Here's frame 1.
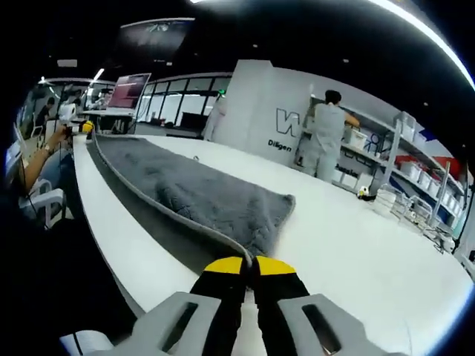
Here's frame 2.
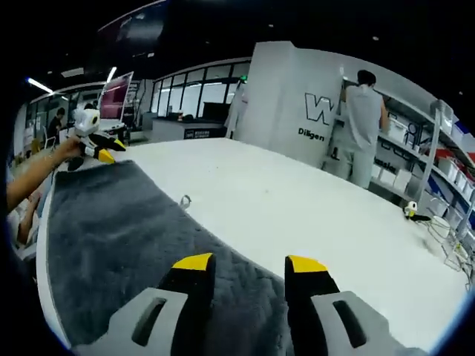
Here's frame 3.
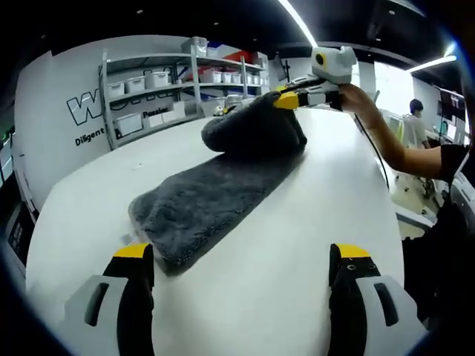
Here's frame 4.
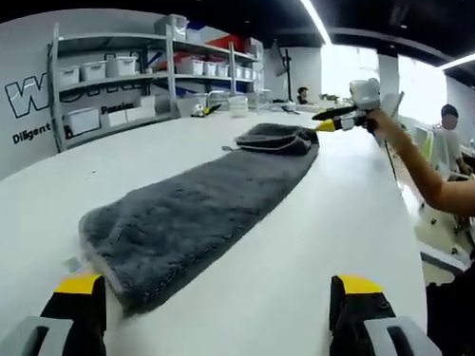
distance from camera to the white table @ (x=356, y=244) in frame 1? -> 24.1 centimeters
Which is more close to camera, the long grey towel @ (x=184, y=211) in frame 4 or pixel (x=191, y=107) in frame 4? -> the long grey towel @ (x=184, y=211) in frame 4
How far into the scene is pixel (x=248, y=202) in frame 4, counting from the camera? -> 23.9 centimeters
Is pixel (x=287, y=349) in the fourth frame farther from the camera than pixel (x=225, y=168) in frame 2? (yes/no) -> no
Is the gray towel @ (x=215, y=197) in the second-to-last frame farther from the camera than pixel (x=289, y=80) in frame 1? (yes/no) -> no
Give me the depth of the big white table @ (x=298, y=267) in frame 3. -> 12.0 centimeters
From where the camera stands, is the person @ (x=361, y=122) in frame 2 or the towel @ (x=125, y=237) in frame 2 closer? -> the towel
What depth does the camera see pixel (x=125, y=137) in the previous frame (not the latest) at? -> 165.7 centimeters
